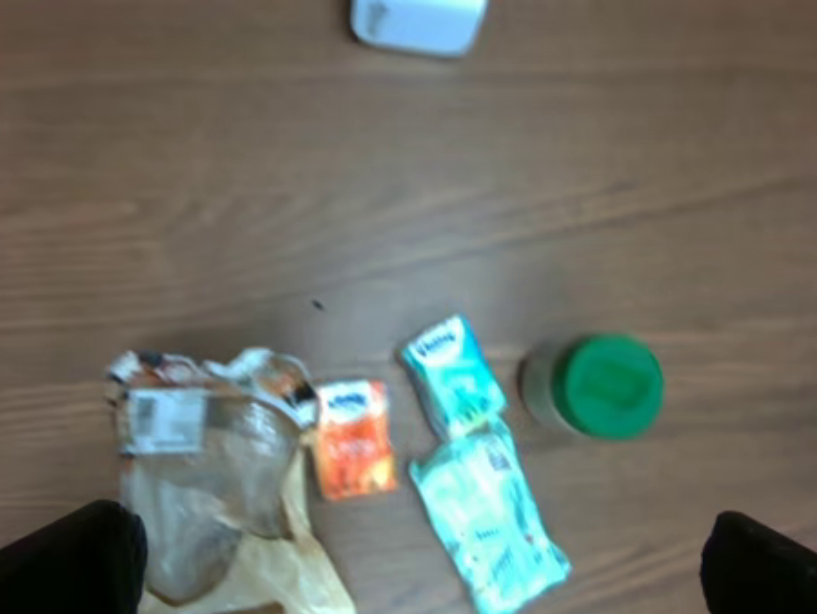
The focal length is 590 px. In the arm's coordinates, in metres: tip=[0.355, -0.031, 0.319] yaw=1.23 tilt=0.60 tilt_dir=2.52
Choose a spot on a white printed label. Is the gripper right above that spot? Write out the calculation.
White printed label: pixel (167, 409)
Spot straight below the gripper: (332, 430)
Offset right in the picture: about -0.102 m
Offset up in the picture: about 0.013 m
Picture right, in the arm's axes = (cos(yaw), sin(yaw)) = (cos(1.23), sin(1.23)) = (0.334, 0.942)
Picture up, in the arm's axes = (-sin(yaw), cos(yaw)) = (-0.942, 0.334)
Move = offset right * picture right + offset up * picture up = -0.102 * (0.334, 0.942) + 0.013 * (-0.942, 0.334) = (-0.046, -0.092) m
Target = tip + move = (0.355, -0.031) + (-0.046, -0.092) = (0.309, -0.123) m
Length of the move = sqrt((-0.046)^2 + (-0.092)^2) = 0.103 m
Lined up (within 0.02 m)? 0.103 >= 0.02, so no
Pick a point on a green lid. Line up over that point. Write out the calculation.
Green lid: pixel (607, 373)
Spot straight below the gripper: (332, 430)
Offset right in the picture: about 0.165 m
Offset up in the picture: about 0.038 m
Picture right, in the arm's axes = (cos(yaw), sin(yaw)) = (cos(1.23), sin(1.23)) = (0.334, 0.942)
Picture up, in the arm's axes = (-sin(yaw), cos(yaw)) = (-0.942, 0.334)
Move = offset right * picture right + offset up * picture up = 0.165 * (0.334, 0.942) + 0.038 * (-0.942, 0.334) = (0.019, 0.168) m
Target = tip + move = (0.355, -0.031) + (0.019, 0.168) = (0.374, 0.137) m
Length of the move = sqrt(0.019^2 + 0.168^2) = 0.169 m
Lined up already (within 0.02 m)? 0.169 >= 0.02, so no
